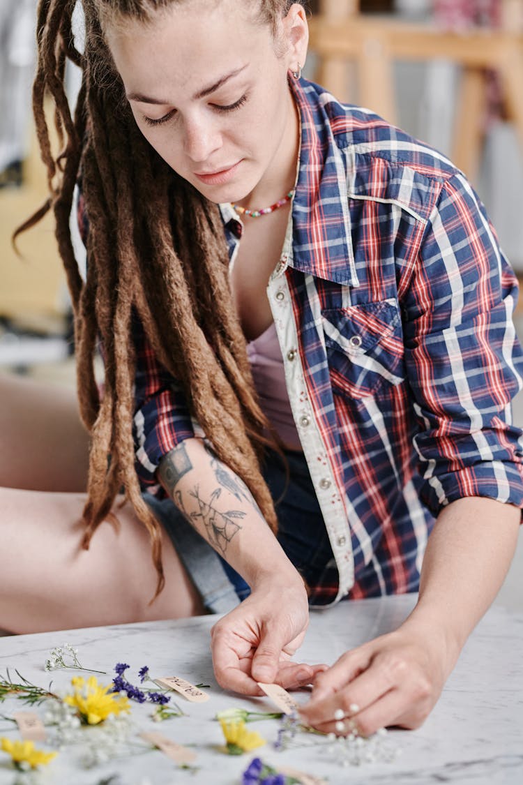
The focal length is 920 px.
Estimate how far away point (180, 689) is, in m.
0.98
